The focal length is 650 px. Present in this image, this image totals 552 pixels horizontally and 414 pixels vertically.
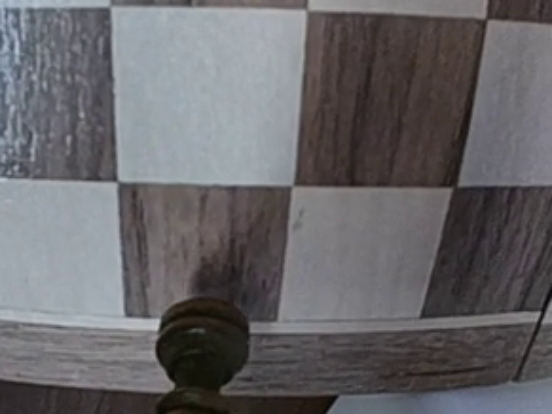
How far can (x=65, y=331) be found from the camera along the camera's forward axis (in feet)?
0.405

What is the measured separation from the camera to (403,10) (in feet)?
0.311

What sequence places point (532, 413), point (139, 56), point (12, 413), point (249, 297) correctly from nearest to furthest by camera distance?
point (139, 56), point (249, 297), point (532, 413), point (12, 413)

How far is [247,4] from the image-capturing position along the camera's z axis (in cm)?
9.2

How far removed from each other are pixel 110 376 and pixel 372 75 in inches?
3.23

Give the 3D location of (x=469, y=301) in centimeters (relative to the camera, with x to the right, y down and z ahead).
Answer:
(4.0, 2.0, 12.8)

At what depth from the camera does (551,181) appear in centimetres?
11.5

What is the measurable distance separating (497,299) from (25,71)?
0.331 ft

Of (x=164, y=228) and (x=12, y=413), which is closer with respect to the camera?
(x=164, y=228)

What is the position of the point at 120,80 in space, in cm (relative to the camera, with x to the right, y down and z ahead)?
(-2.4, -2.0, 9.7)

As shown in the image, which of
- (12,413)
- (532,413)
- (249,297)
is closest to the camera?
(249,297)

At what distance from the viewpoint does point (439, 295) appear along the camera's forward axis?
126 mm

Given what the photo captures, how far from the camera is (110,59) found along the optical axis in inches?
3.73

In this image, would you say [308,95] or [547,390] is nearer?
[308,95]

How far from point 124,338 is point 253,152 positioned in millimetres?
48

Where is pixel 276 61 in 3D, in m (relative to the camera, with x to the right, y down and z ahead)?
(0.000, -0.022, 0.097)

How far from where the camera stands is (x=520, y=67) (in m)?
0.102

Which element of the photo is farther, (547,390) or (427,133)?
(547,390)

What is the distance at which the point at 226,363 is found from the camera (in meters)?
0.106

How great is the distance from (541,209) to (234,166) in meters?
0.060

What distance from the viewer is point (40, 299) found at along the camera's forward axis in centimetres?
11.9

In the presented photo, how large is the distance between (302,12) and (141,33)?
0.025 metres

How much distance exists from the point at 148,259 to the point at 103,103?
31 millimetres
